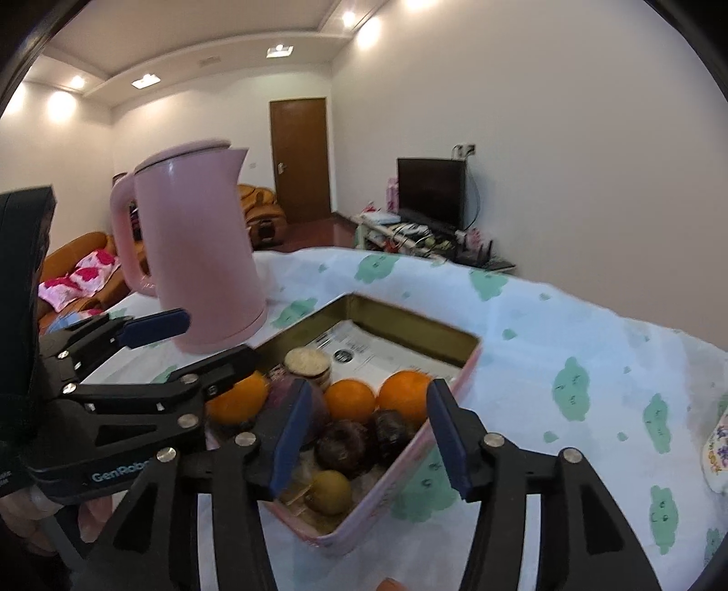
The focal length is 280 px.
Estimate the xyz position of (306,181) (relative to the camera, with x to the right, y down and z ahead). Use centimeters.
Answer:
(-93.8, -204.4, 391.7)

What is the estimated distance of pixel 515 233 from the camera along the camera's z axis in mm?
1332

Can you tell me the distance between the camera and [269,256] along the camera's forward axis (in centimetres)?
41.1

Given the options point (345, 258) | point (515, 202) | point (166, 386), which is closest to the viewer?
point (166, 386)

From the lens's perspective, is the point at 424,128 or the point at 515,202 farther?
the point at 424,128

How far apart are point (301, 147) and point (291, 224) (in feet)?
4.08

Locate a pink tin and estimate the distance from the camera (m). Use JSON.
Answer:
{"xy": [390, 479], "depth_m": 0.127}

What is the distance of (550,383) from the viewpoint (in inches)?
8.72

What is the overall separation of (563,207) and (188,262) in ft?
4.65

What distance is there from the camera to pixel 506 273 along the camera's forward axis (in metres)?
1.40

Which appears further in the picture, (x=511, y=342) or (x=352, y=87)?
(x=352, y=87)

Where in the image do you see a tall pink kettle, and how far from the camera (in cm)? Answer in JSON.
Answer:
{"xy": [200, 254], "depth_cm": 24.5}

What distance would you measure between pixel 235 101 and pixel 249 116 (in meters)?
0.37

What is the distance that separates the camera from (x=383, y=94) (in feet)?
6.98

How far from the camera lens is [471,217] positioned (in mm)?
1616

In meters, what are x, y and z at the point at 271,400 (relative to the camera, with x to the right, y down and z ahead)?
(-0.062, 0.057, 0.168)

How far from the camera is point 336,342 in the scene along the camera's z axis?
0.961ft

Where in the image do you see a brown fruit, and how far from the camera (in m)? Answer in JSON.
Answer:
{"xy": [330, 491], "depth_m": 0.136}

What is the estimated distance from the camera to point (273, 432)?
0.260 ft

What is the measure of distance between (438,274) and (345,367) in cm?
14.6
